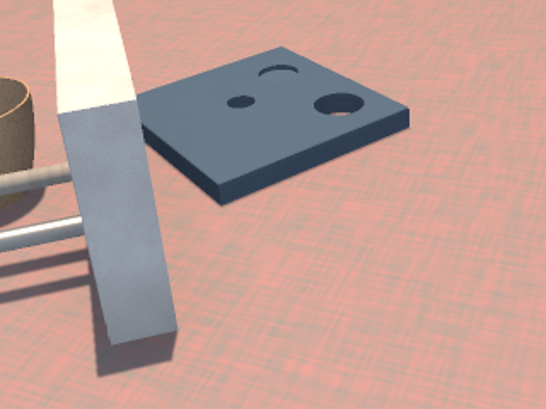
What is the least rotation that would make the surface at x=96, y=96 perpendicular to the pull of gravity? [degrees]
0 deg
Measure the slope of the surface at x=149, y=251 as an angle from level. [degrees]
90 deg
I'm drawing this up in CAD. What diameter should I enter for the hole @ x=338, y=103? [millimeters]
28 mm
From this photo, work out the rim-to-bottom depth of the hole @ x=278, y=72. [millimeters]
3 mm
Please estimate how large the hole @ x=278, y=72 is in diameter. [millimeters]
24 mm
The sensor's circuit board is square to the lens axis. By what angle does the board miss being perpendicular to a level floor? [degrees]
33 deg
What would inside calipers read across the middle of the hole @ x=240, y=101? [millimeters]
16 mm
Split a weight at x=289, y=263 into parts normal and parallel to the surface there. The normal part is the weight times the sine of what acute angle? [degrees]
90 deg
